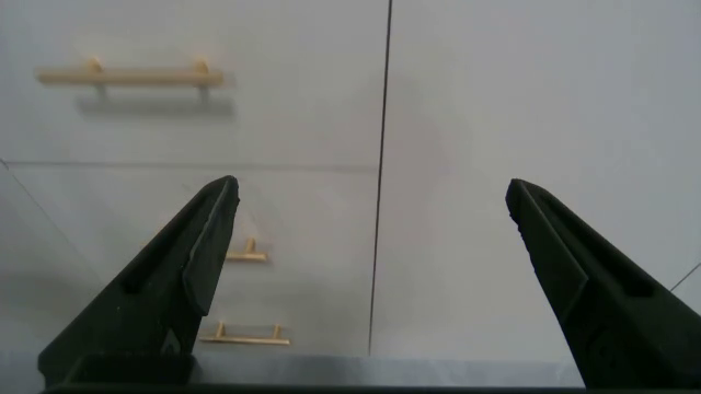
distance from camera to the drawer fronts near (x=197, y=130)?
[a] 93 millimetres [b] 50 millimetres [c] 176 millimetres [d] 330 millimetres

[d] 330 millimetres

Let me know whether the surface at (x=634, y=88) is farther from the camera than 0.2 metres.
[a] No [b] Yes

[b] Yes

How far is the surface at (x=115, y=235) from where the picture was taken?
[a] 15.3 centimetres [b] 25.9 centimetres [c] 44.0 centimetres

[c] 44.0 centimetres

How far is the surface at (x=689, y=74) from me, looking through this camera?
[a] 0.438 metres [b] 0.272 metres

[b] 0.272 metres

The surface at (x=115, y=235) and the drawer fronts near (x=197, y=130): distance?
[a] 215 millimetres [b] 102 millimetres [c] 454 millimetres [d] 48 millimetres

[a] 215 millimetres

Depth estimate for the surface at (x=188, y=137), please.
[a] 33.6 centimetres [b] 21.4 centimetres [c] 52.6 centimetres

[a] 33.6 centimetres

